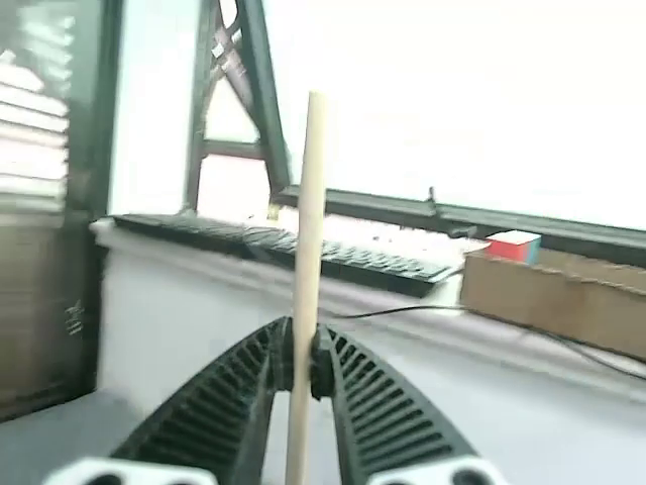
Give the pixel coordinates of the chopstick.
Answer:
(309, 222)

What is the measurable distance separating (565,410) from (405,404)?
0.350m

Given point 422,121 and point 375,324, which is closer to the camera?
point 375,324

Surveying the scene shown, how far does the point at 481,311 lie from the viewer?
1.258 feet

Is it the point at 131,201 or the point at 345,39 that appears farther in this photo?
the point at 345,39

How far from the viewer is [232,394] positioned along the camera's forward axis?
96 millimetres

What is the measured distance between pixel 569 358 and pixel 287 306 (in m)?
0.287

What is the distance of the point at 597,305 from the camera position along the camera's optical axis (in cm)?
33.5

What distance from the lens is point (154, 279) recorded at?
2.046ft

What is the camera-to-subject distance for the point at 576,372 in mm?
348

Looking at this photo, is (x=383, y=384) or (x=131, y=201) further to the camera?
(x=131, y=201)

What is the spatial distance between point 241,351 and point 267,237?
1.396ft

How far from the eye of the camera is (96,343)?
68.7cm

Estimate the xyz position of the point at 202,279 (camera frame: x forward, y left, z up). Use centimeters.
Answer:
(57.9, 16.8, -4.6)

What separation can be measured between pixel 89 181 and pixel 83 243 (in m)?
0.088

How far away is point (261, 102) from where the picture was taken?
33.98 inches

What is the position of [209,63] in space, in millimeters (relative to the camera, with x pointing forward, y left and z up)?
(755, 208, 297)

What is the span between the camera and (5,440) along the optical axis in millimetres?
566
